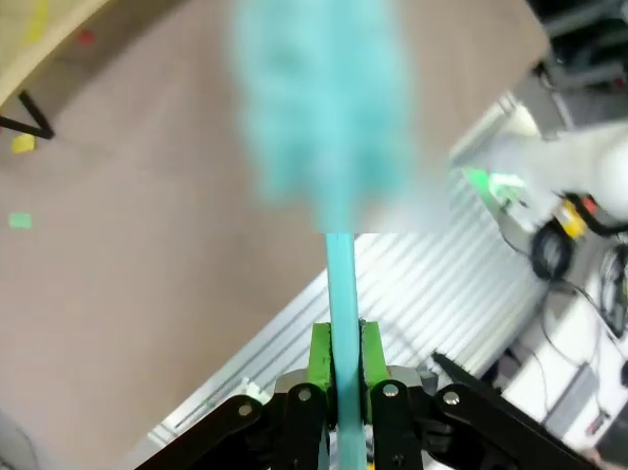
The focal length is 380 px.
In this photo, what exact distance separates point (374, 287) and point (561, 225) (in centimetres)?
47.7

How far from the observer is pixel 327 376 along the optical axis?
113mm

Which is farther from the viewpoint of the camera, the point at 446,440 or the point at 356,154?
the point at 356,154

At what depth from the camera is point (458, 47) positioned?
556mm

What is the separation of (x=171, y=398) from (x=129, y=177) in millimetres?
319

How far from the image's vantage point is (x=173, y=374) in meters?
0.500

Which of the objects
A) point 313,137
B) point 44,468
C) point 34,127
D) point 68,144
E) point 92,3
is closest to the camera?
point 313,137

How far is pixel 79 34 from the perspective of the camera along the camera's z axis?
1.350ft

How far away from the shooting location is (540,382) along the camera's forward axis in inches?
28.60

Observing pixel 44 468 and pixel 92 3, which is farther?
pixel 44 468

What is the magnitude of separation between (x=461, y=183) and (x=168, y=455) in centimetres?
76.5

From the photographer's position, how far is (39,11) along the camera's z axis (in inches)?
10.30

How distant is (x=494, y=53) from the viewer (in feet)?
1.889

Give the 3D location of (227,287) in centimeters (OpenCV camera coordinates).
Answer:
(-11.7, 7.1, 50.7)

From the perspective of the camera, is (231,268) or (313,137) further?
(231,268)

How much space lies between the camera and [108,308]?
1.535ft

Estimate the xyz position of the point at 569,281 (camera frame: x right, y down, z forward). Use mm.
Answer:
(636, 116, 805)

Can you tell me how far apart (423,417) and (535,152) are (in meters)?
0.690

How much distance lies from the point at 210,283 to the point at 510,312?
27.14 inches

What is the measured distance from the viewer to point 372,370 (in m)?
0.114

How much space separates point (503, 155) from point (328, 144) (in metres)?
0.713

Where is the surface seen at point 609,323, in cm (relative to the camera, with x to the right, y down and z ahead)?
(75.7, 22.9, 75.9)

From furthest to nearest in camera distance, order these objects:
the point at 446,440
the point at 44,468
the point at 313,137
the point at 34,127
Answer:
the point at 44,468, the point at 34,127, the point at 313,137, the point at 446,440
